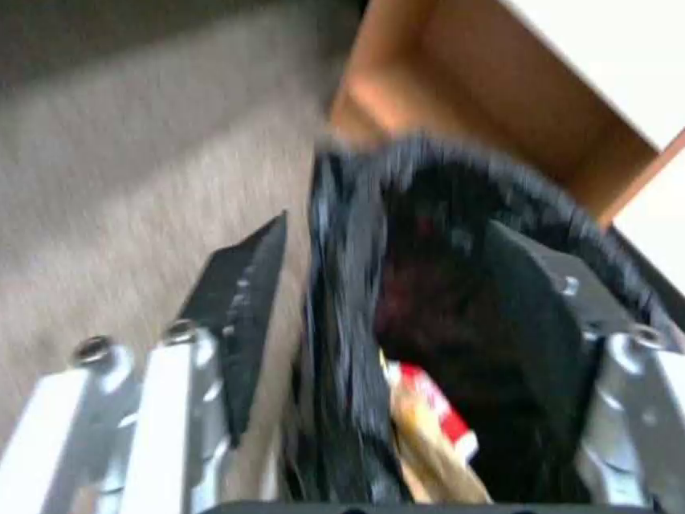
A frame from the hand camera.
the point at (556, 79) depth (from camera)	71.8 centimeters
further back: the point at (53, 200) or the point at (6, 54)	the point at (6, 54)
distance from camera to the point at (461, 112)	74.9 centimeters
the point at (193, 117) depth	58.5 centimeters
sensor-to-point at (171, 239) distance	47.4 centimeters
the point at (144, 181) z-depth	50.2 centimeters
